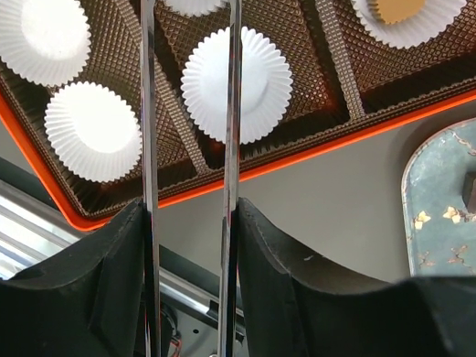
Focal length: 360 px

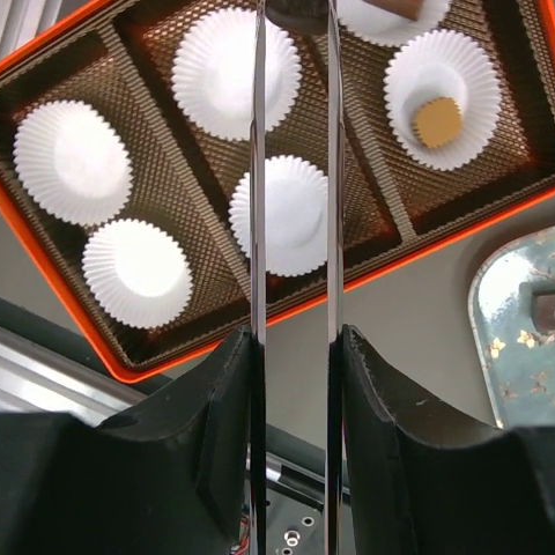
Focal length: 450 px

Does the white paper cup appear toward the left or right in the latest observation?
Right
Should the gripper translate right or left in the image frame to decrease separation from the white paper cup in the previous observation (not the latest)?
Left
